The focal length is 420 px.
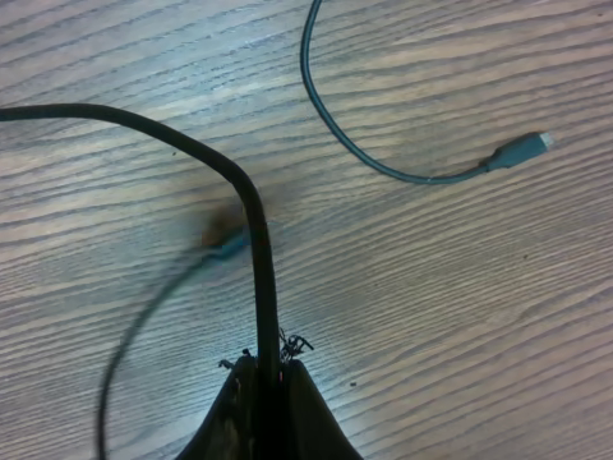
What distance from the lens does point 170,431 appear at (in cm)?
22.7

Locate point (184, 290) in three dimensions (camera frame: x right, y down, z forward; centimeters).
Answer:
(-6.4, 3.2, 21.4)

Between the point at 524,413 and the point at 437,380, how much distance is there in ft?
0.220

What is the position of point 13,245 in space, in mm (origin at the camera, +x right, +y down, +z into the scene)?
(-144, 8, 193)

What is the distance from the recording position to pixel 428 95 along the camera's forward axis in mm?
219

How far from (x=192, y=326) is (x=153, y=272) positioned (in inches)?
1.40

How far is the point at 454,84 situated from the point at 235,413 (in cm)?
20.7

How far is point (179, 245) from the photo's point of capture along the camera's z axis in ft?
0.686

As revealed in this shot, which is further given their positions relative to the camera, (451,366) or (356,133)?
(451,366)

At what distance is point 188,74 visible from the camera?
0.639 feet

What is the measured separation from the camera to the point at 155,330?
0.215 m

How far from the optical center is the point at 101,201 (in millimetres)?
198

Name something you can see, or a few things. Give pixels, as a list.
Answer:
- cable (217, 157)

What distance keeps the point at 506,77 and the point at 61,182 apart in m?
0.234

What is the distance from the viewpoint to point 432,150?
22.5 cm

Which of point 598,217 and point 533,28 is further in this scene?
point 598,217

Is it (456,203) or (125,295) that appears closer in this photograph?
(125,295)

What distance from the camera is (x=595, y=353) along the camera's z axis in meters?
0.272
